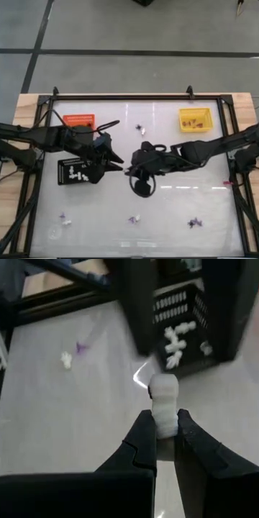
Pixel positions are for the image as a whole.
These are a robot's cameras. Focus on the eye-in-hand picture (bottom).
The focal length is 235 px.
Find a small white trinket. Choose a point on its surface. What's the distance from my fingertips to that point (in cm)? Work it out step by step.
Where the fingertips would meet: pixel (170, 428), depth ≈ 10.9 cm
Small white trinket: pixel (163, 399), depth ≈ 9.5 cm
Forward = object depth − fingertip depth = 9.5 − 10.9 = -1.4 cm
Right of the fingertips ≈ -0.4 cm
Down from the fingertips ≈ -1.4 cm
Distance = √(forward² + right² + down²) = √((-1.4)² + (-0.4)² + (-1.4)²) = 2.0 cm
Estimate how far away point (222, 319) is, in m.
0.095
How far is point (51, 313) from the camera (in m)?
0.497
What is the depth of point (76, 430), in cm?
35.6
